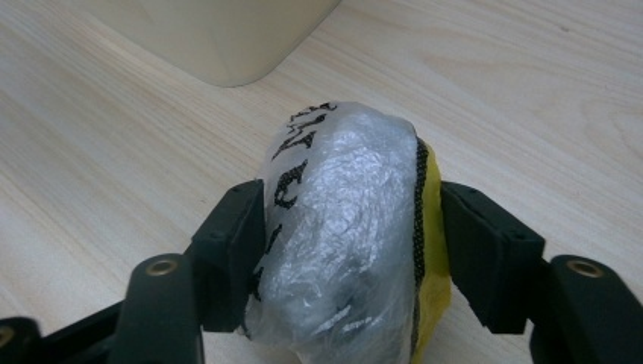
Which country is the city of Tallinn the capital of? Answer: Tallinn is the capital of Estonia.
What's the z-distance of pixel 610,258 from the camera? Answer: Close to 124 millimetres.
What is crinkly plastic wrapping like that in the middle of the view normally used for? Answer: Packaging and protecting goods
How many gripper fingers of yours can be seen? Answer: Two fingers
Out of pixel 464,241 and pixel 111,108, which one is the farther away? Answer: Pixel 111,108.
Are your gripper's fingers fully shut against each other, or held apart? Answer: They are held apart, with a wrapped item between them.
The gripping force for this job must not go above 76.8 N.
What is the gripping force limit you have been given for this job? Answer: The gripping force limit is 76.8 N.
